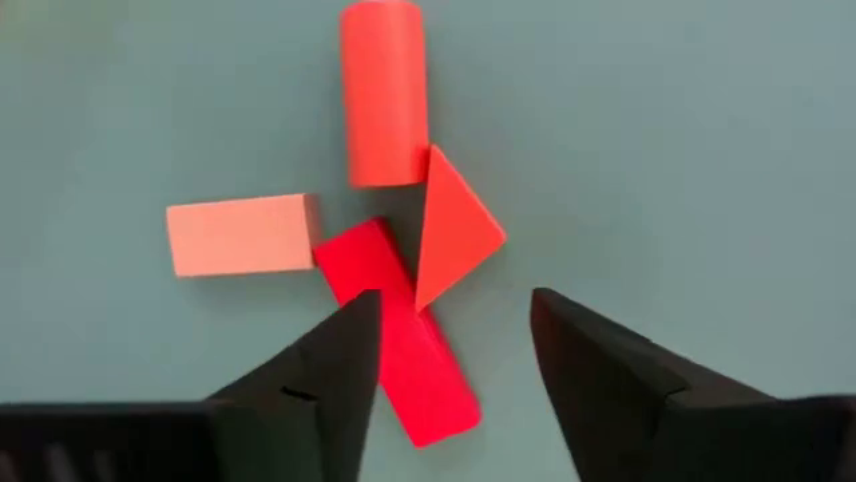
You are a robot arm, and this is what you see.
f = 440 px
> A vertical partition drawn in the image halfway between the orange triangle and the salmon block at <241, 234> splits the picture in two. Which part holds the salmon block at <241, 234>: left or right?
Left.
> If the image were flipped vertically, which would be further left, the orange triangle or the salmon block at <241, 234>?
The salmon block.
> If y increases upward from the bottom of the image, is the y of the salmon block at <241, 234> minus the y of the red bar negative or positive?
Positive.
